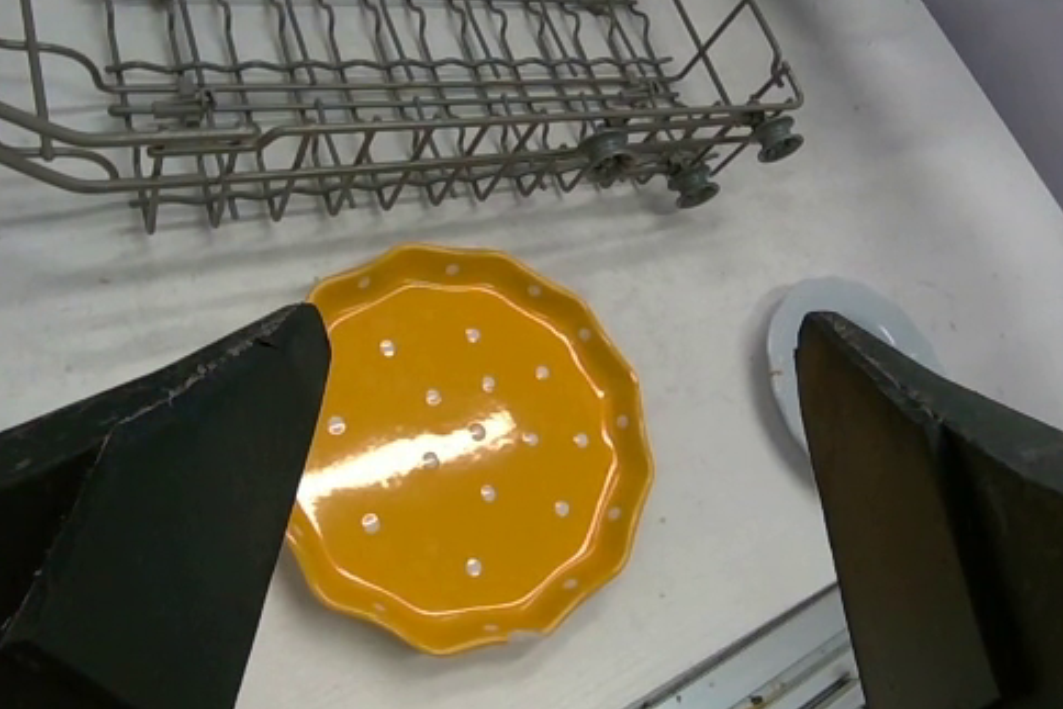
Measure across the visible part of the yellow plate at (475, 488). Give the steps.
Actual size ≈ 19.3 cm
Edge pixels: (456, 650), (493, 252)
Size in the image = √((493 − 456)² + (650 − 252)²) = 400 px
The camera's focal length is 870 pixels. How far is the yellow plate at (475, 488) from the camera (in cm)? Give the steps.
Depth = focal length × actual size / size in the image = 870 × 19.3 / 400 = 42.0 cm
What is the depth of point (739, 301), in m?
0.56
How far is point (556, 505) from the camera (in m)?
0.42
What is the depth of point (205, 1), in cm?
47.9
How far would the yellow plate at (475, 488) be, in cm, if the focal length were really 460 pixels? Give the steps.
Depth = focal length × actual size / size in the image = 460 × 19.3 / 400 = 22.2 cm
